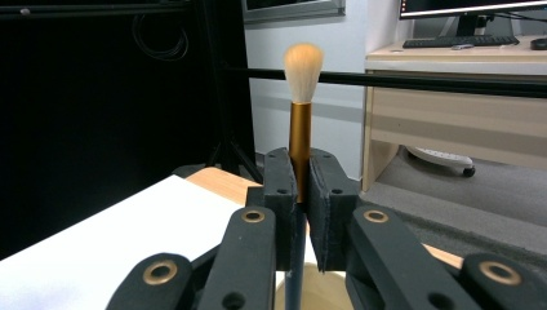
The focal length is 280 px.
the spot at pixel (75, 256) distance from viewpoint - 0.42m
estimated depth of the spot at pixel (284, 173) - 0.09m
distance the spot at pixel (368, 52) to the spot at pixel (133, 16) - 1.06m
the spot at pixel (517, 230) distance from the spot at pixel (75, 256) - 1.60m
